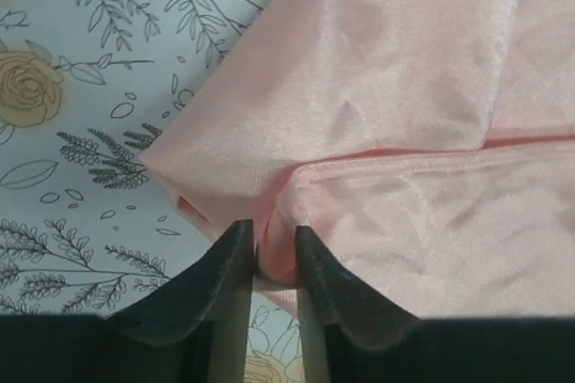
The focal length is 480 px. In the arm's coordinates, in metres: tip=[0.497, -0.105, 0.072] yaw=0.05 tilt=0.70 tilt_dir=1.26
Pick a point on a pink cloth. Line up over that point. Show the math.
Pink cloth: at (452, 97)
Spot straight below the gripper: (271, 233)
Gap right in the picture: about 0.087 m
Gap up in the picture: about 0.038 m
Picture right, in the arm's axes = (cos(yaw), sin(yaw)) = (cos(0.05), sin(0.05)) = (0.999, 0.050)
Picture up, in the arm's axes = (-sin(yaw), cos(yaw)) = (-0.050, 0.999)
Move = gap right * picture right + gap up * picture up = 0.087 * (0.999, 0.050) + 0.038 * (-0.050, 0.999) = (0.085, 0.042) m
Target = tip + move = (0.497, -0.105) + (0.085, 0.042) = (0.582, -0.063) m
Distance to move = sqrt(0.085^2 + 0.042^2) = 0.095 m
Lined up already (within 0.02 m)? 0.095 >= 0.02, so no
